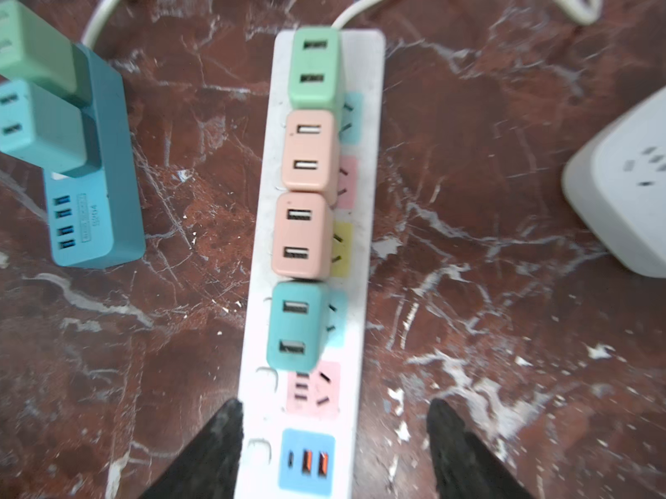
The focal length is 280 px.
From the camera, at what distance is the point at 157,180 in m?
0.24

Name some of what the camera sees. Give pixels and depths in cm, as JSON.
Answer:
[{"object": "white strip", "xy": [371, 129], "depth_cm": 19.0}, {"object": "teal plug", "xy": [297, 325], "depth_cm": 13.7}]

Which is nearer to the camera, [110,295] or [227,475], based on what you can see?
[227,475]

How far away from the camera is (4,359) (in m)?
0.23

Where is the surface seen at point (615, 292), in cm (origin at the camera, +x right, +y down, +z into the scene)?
(19.4, 2.8, 19.5)

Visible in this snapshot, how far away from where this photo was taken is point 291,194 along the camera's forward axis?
143 millimetres

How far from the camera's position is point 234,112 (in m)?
0.23

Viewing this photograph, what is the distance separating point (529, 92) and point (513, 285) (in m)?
0.14

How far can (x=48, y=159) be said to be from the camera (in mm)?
179

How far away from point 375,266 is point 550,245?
0.409ft

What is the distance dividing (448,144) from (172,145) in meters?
0.22

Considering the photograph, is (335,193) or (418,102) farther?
(418,102)

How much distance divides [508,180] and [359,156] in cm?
11.4

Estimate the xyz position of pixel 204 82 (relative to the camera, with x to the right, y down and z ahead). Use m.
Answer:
(-0.109, -0.133, 0.239)

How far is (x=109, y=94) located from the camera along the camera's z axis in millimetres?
228

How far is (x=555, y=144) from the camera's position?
0.21m

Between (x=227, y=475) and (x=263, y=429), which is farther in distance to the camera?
(x=263, y=429)

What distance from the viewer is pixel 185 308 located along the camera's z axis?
0.22m
